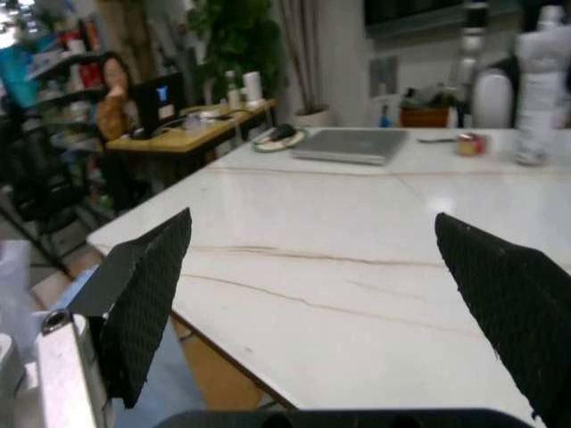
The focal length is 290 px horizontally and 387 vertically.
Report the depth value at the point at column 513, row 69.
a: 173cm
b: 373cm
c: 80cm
c
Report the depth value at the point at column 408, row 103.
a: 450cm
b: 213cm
b
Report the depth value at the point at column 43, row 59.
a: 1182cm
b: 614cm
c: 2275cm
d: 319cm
d
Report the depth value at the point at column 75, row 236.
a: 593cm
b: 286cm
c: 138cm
b
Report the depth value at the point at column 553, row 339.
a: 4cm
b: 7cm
b
